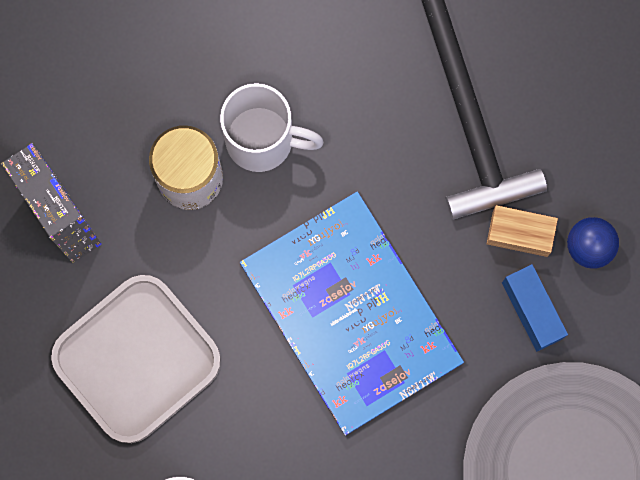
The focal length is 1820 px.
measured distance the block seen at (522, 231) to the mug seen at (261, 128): 0.3 m.
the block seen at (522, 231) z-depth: 2.0 m.
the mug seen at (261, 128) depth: 2.1 m.
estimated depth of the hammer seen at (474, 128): 2.0 m.
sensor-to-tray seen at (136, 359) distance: 2.0 m.
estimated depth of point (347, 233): 2.0 m.
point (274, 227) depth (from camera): 2.0 m.
